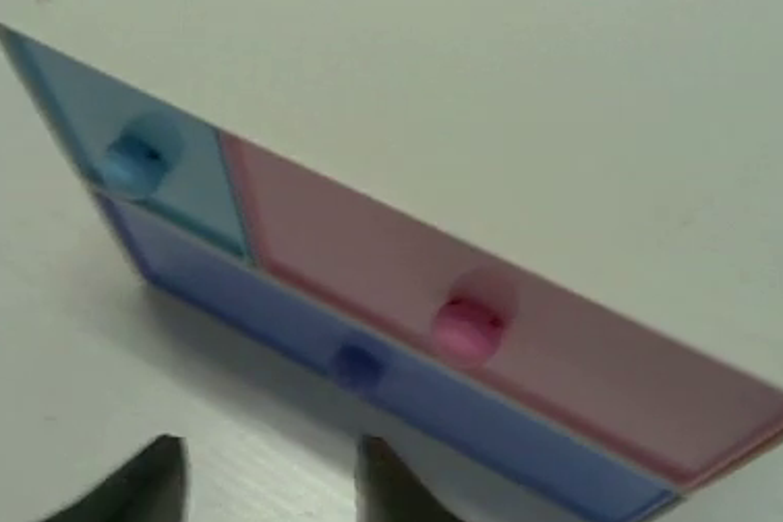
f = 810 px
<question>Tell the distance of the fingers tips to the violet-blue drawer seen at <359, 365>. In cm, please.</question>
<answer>15.7 cm</answer>
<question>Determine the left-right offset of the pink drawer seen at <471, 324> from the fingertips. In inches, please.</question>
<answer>right: 2.0 in</answer>
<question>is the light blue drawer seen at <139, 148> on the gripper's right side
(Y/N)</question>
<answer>N</answer>
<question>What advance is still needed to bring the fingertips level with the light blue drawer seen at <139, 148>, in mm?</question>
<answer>121 mm</answer>
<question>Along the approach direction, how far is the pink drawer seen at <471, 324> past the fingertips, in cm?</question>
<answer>6.4 cm</answer>
